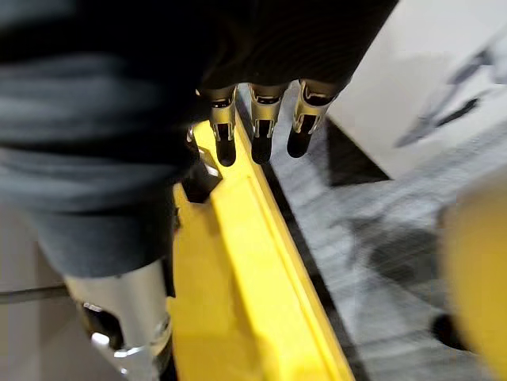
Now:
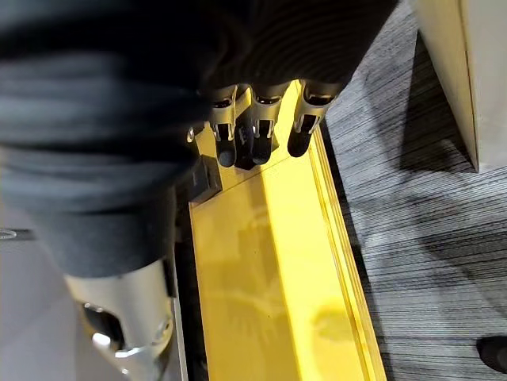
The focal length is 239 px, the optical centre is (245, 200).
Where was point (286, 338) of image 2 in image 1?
[257, 363]
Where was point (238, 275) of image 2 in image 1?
[207, 309]
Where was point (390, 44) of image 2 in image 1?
hidden
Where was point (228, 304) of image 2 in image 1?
[200, 342]
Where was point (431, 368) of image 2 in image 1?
[401, 368]
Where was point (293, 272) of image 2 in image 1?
[255, 294]
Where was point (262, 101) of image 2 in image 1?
on the gripper
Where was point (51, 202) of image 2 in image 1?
on the gripper
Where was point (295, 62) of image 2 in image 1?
on the gripper
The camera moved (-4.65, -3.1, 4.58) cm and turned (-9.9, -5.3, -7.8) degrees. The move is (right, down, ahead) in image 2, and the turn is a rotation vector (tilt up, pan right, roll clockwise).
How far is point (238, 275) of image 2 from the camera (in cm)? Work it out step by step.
Match in image 1: (207, 309)
Lens distortion: small
Without the rotation = (207, 309) rotated by (9.9, 5.3, 7.8) degrees = (220, 257)
Shift in x = 220 - 238 = -18 px
Pixels from centre = 220 - 245 = -25 px
Depth = (focal length * move right - pixels from centre * move ahead) / shift = (239 * (-4.65) - (-25) * 4.58) / (-18) = (-1111.35 - (-114.5)) / (-18) = -996.85 / (-18) = 55.4 cm
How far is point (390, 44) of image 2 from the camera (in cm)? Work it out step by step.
Match in image 1: hidden, so can't triangulate
Estimated depth ≈ 56.0 cm
